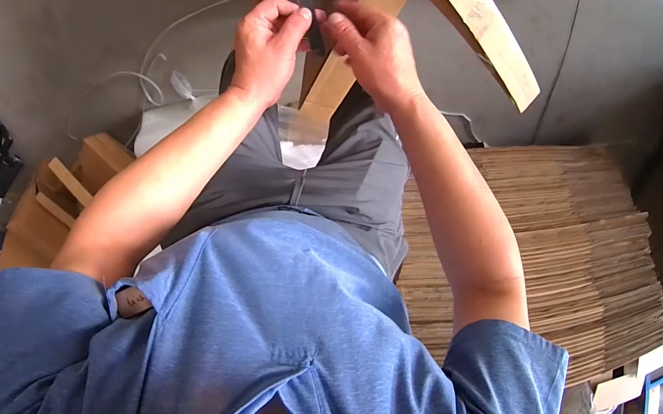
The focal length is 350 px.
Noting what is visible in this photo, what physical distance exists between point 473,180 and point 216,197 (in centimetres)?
38.1

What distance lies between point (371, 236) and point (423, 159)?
227mm

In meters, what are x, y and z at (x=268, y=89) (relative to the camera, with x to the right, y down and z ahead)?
(-0.065, -0.125, 0.357)

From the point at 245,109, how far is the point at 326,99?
25.0 centimetres

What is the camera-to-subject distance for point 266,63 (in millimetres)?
340

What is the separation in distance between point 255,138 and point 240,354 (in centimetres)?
47.5

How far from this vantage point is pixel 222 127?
349 millimetres

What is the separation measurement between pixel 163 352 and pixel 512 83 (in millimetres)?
590

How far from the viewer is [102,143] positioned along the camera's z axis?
52.64 inches

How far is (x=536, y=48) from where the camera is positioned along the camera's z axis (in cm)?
97.6

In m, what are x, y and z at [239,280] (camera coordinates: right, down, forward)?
(-0.072, 0.060, 0.276)

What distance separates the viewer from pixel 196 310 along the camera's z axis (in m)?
0.238

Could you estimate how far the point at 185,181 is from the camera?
34.8 centimetres

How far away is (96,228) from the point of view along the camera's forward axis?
0.290 meters

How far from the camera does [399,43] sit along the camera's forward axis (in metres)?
0.334

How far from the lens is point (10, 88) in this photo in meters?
1.209

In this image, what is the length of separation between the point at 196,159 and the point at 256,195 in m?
0.203

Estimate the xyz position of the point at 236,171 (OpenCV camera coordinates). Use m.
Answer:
(-0.158, -0.059, 0.574)
